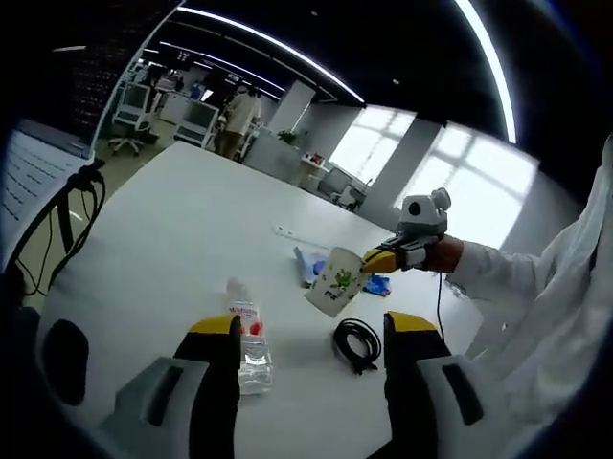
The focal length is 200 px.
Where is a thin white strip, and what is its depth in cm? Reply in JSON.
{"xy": [309, 61], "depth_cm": 306.4}
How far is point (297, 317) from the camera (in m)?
0.34
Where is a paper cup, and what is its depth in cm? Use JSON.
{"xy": [339, 282], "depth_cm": 25.3}
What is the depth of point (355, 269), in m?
0.26
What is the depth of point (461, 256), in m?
0.29
